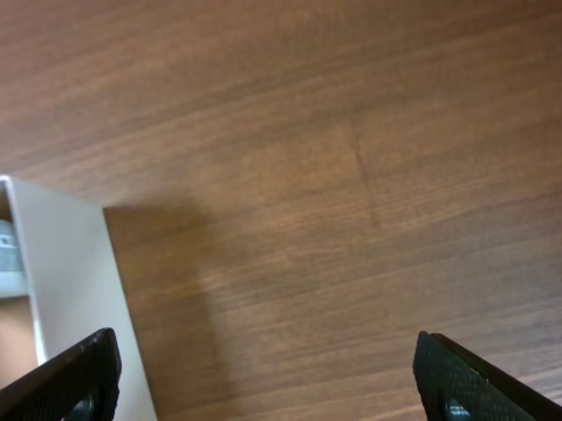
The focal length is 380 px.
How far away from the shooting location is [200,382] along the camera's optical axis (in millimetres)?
287

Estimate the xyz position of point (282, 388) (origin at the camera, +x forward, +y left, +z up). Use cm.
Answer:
(28.0, -0.1, -13.2)

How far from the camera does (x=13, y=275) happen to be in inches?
9.36

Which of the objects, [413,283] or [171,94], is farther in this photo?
[171,94]

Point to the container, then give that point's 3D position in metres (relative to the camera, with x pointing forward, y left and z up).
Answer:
(81, 281), at (0.255, 0.136, -0.048)

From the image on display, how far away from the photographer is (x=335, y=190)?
30.4 centimetres

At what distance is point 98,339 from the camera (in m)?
0.08

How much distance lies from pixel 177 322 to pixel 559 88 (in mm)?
353

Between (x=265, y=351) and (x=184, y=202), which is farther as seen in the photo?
(x=184, y=202)

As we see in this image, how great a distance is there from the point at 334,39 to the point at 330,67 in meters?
0.03

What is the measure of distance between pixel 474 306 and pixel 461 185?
9.1cm

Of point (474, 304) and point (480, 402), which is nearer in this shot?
point (480, 402)

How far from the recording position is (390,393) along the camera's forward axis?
0.889ft

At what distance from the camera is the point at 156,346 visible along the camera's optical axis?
29.7cm

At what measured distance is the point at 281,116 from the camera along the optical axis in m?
0.32

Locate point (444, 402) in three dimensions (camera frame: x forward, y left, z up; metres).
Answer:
(0.083, -0.036, -0.042)

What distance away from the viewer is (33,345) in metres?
0.31

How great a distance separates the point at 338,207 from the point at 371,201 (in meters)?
0.03
